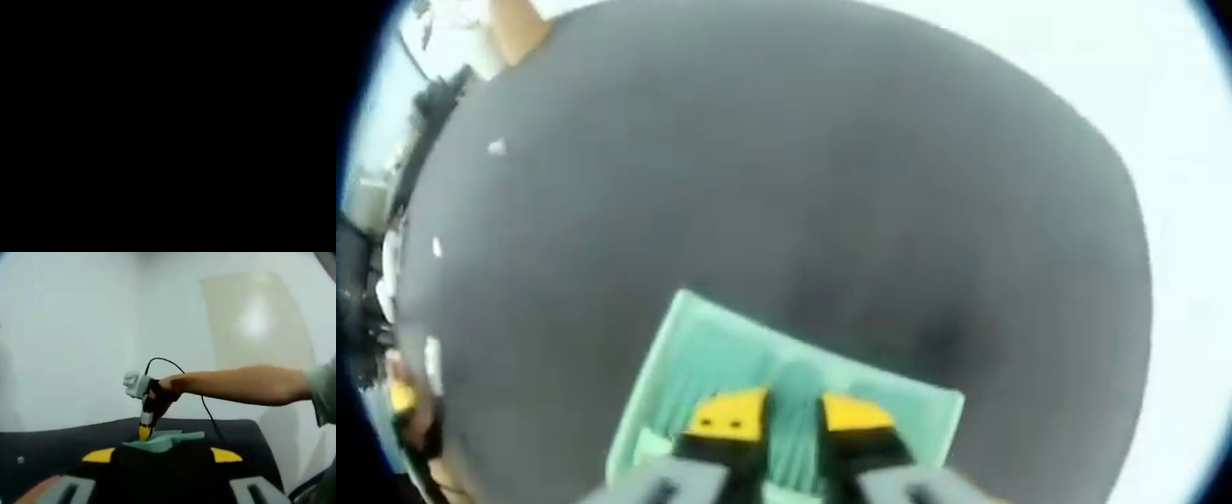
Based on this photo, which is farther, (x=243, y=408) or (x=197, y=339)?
(x=197, y=339)

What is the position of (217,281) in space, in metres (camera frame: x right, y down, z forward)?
(0.329, -0.647, 0.678)

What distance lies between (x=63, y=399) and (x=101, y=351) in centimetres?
31.7

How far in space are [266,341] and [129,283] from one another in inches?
40.08

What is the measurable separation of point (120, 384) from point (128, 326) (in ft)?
1.295

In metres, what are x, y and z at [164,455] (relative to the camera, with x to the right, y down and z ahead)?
(-0.007, 0.159, 0.243)

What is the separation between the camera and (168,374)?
790mm

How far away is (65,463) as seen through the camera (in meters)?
0.160

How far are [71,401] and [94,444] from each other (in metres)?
0.291

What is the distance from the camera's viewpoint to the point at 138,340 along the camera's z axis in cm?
89.7

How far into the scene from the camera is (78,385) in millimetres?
508

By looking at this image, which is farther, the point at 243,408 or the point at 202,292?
the point at 202,292

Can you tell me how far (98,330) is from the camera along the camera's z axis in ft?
2.030

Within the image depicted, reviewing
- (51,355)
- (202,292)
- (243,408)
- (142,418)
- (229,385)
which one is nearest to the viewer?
(229,385)

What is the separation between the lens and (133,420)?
67.1 centimetres

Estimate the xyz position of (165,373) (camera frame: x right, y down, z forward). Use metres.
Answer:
(-0.015, -0.029, 0.801)

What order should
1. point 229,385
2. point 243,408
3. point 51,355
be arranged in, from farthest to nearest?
1. point 243,408
2. point 51,355
3. point 229,385

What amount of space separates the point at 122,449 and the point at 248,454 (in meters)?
0.281

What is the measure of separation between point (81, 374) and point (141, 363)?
1.384 feet

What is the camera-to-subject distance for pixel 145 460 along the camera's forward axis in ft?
0.718

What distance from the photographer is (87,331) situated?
0.558m

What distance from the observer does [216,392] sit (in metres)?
0.256

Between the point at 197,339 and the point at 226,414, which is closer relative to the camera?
the point at 226,414
